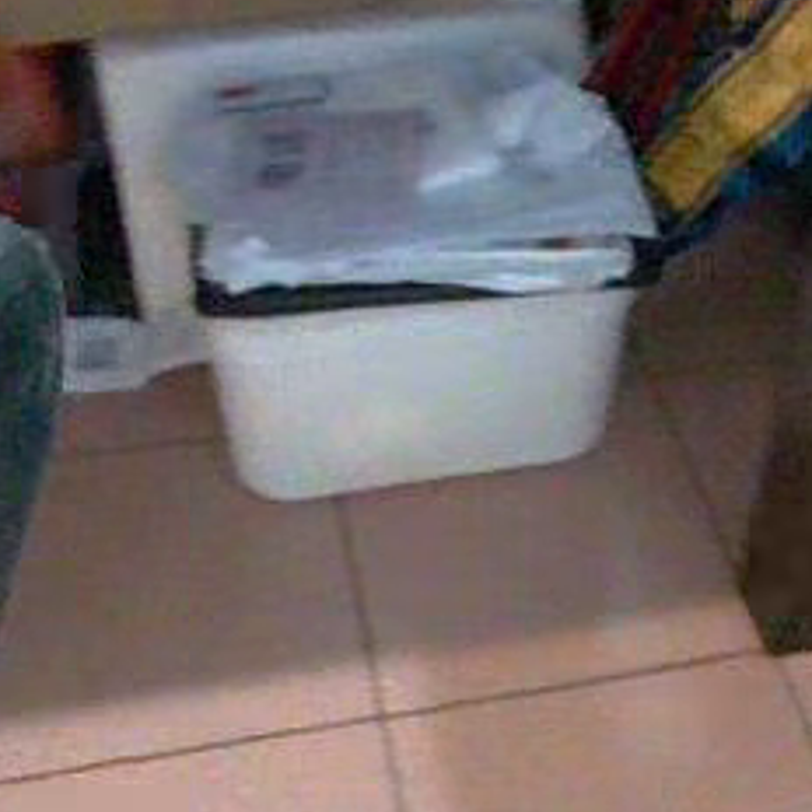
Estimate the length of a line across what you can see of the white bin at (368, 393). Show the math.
Real size ≈ 28.9 cm
Edges: (222, 393), (610, 393)
Apparent size = 610 - 222 = 388 px
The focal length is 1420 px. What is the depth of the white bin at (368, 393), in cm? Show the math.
Depth = focal length · real size / apparent size = 1420 · 28.9 / 388 = 105.8 cm
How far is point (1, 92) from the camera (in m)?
1.109
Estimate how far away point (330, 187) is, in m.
0.983
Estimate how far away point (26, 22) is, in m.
1.045
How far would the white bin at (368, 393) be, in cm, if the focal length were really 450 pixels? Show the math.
Depth = focal length · real size / apparent size = 450 · 28.9 / 388 = 33.5 cm
